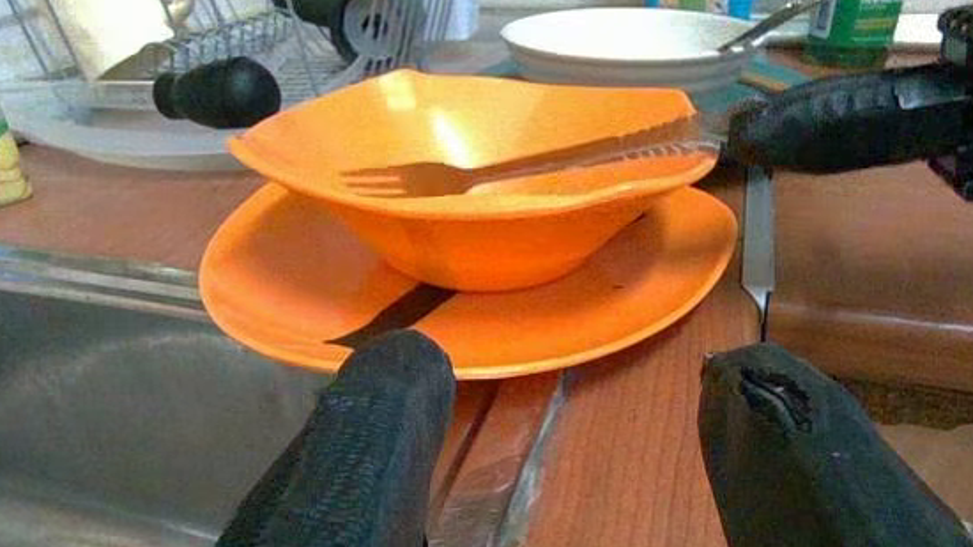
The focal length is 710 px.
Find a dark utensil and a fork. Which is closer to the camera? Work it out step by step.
Dark utensil: pixel (230, 92), depth ≈ 42.2 cm
Fork: pixel (423, 177), depth ≈ 34.2 cm
Compare the depths: 34.2 < 42.2
Answer: fork
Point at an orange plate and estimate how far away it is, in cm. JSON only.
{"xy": [291, 284], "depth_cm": 27.8}
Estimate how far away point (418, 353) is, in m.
0.095
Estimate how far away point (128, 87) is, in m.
0.467
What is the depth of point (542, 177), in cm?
33.5
